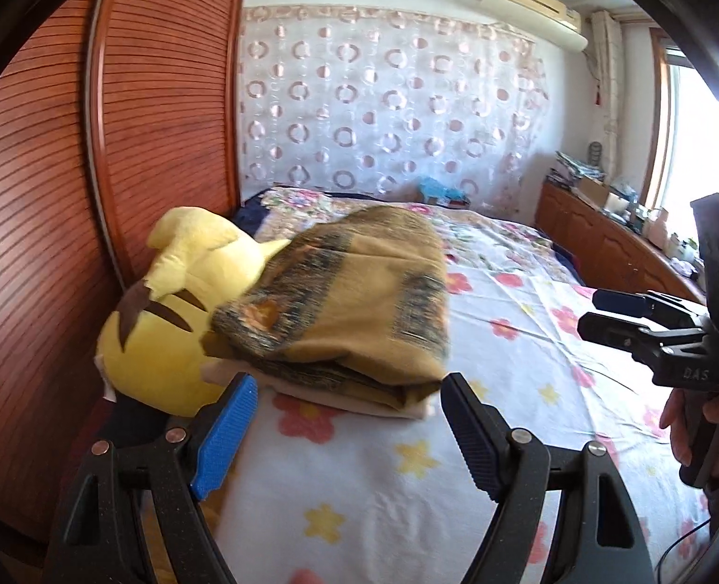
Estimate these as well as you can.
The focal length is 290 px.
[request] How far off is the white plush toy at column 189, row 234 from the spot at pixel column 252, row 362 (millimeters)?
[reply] I can't spot any white plush toy.
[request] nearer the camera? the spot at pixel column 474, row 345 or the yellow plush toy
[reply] The spot at pixel column 474, row 345.
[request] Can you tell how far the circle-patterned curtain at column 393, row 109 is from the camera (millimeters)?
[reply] 1590 millimetres.
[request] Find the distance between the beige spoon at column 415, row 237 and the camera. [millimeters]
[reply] I don't see any beige spoon in this image.
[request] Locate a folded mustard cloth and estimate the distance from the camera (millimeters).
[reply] column 350, row 306, 212 millimetres
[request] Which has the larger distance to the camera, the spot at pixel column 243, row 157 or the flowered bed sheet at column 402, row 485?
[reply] The spot at pixel column 243, row 157.
